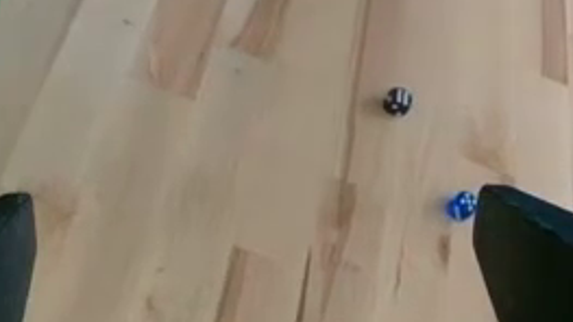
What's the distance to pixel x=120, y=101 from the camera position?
about 0.411 meters
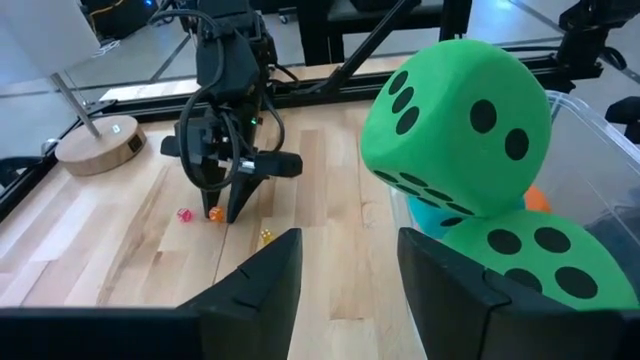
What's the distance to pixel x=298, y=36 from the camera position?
about 0.909 meters
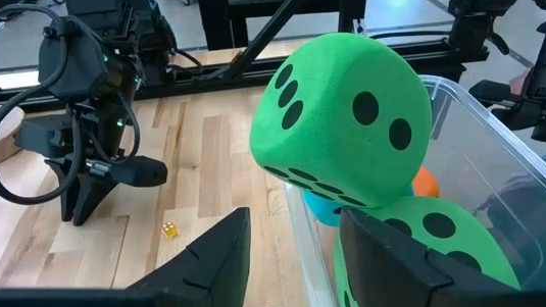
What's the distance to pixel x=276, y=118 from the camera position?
about 0.185 meters
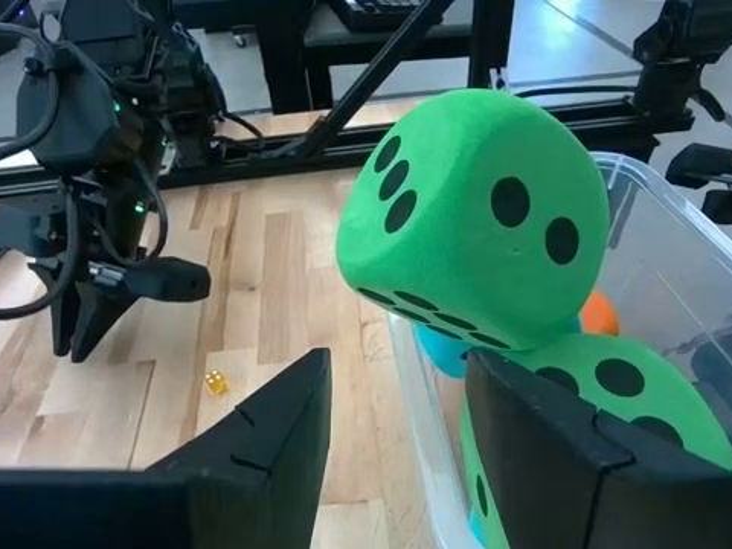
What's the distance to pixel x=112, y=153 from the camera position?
about 0.333 meters
